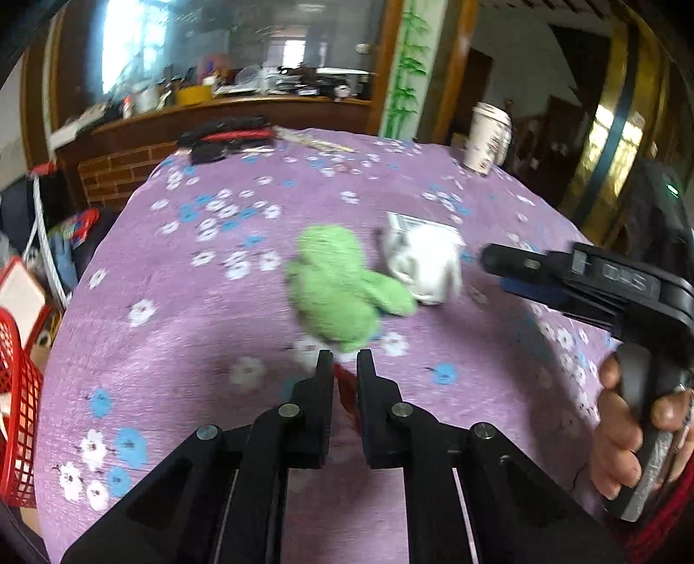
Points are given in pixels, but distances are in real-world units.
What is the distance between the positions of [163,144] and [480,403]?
926mm

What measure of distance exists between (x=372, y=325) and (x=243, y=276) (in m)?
0.116

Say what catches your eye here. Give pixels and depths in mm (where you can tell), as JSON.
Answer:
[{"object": "purple counter", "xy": [195, 326], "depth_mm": 170}, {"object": "green wad", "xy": [338, 286], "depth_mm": 150}, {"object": "red wrapper", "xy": [343, 382]}]

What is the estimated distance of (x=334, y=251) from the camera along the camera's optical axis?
15.5cm

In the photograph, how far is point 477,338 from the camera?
0.202 m

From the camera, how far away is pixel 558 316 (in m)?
0.236

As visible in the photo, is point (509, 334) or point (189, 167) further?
point (189, 167)

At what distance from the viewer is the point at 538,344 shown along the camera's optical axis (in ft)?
0.669

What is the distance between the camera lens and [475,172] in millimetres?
561

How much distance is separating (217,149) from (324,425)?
0.476 m

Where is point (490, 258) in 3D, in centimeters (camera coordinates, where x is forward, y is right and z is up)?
(14.7, 9.0, 1.9)

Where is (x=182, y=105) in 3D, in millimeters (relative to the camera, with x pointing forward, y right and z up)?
(516, -462, 522)

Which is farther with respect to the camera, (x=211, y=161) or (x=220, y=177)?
(x=211, y=161)

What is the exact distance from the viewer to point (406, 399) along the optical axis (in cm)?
15.8

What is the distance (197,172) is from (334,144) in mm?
295

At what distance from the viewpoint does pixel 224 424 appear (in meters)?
0.129

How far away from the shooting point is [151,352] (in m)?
0.147

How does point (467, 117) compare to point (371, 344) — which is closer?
point (371, 344)
